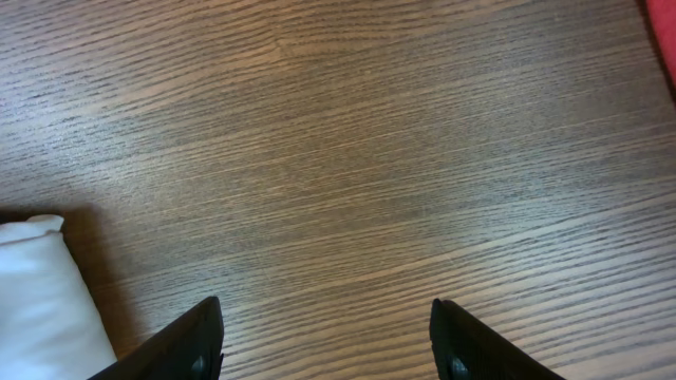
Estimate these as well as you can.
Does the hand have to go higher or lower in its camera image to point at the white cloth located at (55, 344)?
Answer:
down
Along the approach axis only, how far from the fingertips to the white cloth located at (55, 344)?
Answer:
4 cm
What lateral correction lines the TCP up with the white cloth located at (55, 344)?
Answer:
13 cm to the left
